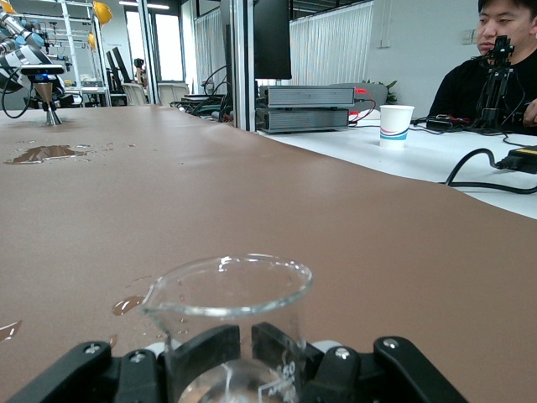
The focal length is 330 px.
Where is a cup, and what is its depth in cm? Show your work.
Pixel: (228, 311)
Edges: (161, 328), (300, 328)
Size in the image = 300 − 161 = 139 px
Actual size ≈ 4.5 cm
Distance = focal length × actual size ÷ size in the image = 330 × 4.5 ÷ 139 = 10.7 cm
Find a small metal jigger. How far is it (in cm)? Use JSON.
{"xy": [44, 88], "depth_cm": 90.8}
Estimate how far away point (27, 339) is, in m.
0.166
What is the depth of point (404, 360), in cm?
9.5
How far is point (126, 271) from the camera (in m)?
0.226
